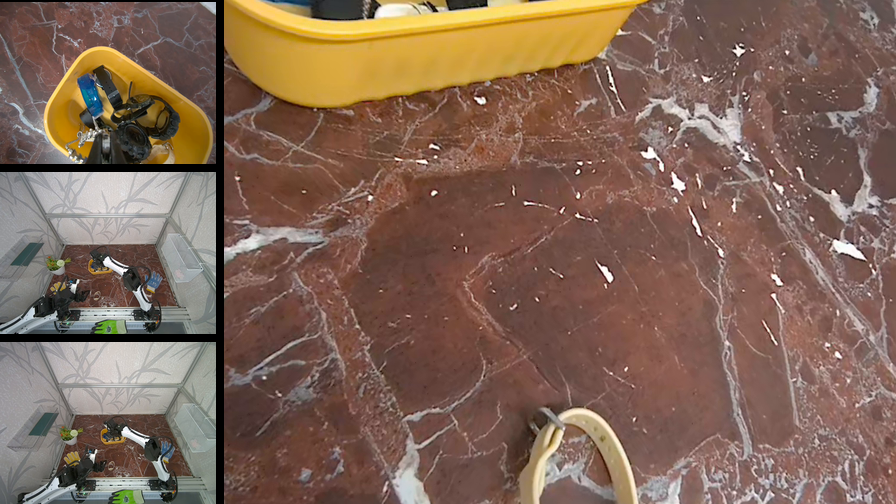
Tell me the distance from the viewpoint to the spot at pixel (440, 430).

0.245 meters

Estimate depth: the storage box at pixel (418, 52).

0.265 meters

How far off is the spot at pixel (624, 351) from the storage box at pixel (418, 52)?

0.166 meters

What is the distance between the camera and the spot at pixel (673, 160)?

0.364 meters

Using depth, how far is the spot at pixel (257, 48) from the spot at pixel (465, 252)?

0.119 meters

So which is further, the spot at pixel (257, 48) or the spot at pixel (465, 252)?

the spot at pixel (465, 252)

